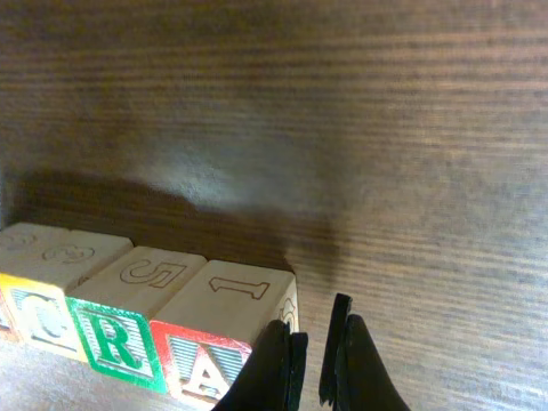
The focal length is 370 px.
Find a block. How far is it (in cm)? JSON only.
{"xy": [117, 300], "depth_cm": 10.3}
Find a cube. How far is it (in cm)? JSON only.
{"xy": [35, 281], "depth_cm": 10.9}
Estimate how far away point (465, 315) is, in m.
0.098
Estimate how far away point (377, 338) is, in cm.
11.2
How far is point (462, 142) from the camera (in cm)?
8.2
